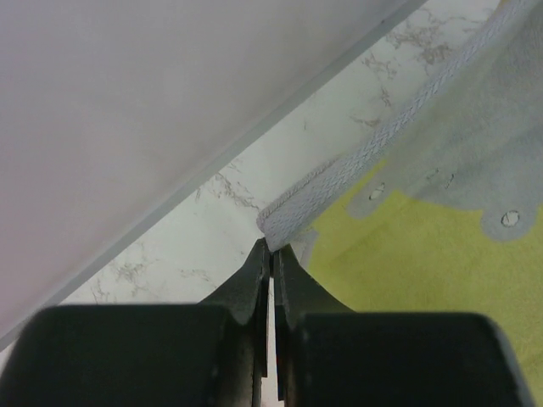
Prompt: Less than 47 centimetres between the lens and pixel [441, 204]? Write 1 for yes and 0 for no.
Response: 1

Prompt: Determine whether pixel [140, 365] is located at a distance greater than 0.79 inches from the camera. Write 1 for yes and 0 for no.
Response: 1

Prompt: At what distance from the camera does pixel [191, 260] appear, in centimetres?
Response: 38.3 centimetres.

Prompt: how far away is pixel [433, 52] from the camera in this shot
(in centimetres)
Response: 35.2 centimetres.

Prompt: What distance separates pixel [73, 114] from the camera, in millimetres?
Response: 257 millimetres.

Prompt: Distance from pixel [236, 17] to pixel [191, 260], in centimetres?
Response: 25.4 centimetres.

